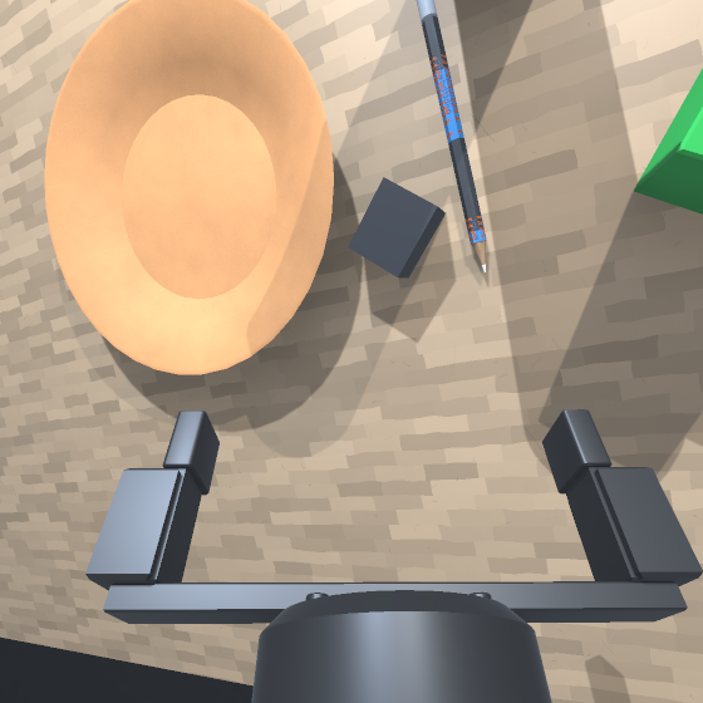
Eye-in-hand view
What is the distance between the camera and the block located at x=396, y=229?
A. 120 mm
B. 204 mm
B. 204 mm
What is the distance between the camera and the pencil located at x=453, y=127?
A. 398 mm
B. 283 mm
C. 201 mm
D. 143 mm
C. 201 mm
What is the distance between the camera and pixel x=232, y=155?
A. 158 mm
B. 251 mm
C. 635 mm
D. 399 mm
B. 251 mm
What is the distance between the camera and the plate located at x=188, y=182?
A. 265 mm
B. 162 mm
A. 265 mm
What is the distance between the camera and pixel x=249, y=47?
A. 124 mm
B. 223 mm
B. 223 mm
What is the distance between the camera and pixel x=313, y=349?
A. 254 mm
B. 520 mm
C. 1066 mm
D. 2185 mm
A. 254 mm
